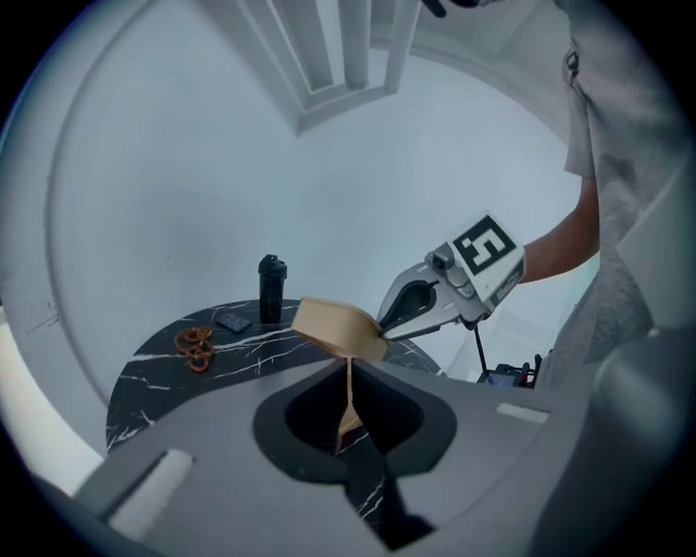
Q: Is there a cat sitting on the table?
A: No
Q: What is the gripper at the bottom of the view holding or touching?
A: A tan, paper-like object
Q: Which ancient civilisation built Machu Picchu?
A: The Inca
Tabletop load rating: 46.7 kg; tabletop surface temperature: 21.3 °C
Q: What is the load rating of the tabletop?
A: 46.7 kg
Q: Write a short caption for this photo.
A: Handling a brown object over a dark marbled table
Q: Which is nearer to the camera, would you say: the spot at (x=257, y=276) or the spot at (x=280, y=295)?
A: the spot at (x=280, y=295)
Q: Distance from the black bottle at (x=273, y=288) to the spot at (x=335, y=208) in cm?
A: 57.1 cm
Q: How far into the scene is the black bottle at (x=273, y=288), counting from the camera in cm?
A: 48.0 cm
